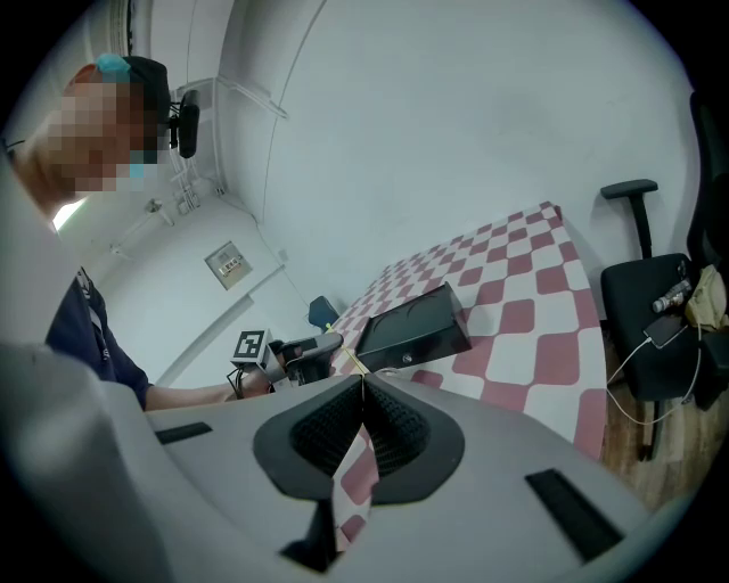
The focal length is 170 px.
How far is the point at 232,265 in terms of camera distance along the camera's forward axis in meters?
2.014

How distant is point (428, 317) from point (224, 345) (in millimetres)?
2581

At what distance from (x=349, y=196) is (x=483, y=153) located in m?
0.766

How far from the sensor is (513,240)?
0.419 m

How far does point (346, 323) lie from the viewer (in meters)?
0.828

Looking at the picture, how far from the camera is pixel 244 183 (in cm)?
170.5

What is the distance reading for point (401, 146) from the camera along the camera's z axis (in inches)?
24.80

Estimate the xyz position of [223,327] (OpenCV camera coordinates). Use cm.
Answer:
(-185.2, 49.5, 187.5)

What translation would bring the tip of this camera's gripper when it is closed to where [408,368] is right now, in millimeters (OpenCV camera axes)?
(102, 117, 242)

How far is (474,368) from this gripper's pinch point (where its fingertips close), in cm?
24.6

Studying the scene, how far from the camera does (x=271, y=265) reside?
2.285m

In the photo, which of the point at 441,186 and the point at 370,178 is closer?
the point at 441,186

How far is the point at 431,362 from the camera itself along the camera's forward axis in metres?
0.317

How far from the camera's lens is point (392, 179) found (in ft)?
2.530

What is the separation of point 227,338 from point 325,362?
2.402m

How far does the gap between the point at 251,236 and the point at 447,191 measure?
8.327 ft

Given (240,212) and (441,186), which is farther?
(240,212)

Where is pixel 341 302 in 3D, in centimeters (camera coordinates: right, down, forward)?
(-29.1, 15.6, 214.5)

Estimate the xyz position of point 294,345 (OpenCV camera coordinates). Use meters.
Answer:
(-0.121, 0.096, 0.278)

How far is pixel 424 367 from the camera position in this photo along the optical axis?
321 mm

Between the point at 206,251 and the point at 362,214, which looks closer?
the point at 362,214

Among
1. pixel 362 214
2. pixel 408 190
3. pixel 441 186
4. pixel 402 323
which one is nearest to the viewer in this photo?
pixel 402 323

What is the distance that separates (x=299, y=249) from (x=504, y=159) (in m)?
1.950

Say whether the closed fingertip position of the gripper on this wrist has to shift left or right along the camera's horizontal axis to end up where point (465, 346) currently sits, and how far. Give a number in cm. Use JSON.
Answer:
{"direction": "right", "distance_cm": 19.1}

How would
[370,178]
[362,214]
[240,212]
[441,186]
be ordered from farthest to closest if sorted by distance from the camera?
[240,212]
[362,214]
[370,178]
[441,186]

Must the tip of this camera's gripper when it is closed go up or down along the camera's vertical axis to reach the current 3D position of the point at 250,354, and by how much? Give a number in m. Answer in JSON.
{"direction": "down", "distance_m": 0.052}

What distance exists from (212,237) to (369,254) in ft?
7.561
